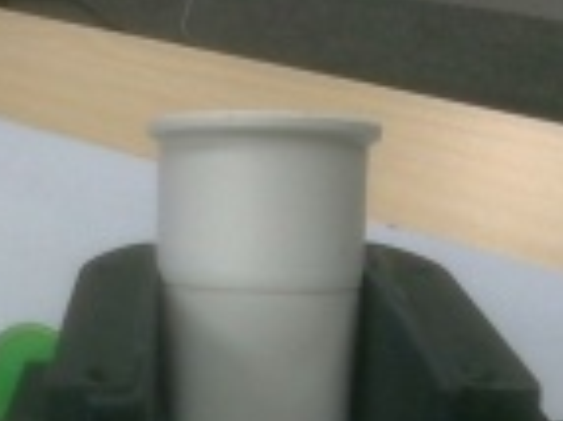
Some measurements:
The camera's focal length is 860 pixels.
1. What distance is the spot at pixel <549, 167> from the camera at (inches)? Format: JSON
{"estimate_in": 13.9}
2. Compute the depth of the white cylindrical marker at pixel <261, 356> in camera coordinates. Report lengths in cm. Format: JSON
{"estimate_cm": 7.6}
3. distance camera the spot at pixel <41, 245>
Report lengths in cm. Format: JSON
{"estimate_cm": 30.6}
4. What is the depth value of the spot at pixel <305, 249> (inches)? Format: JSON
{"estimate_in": 3.0}
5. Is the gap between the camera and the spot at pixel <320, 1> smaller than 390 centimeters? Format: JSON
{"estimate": true}
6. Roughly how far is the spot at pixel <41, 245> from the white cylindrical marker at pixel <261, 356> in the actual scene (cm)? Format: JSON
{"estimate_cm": 24.6}
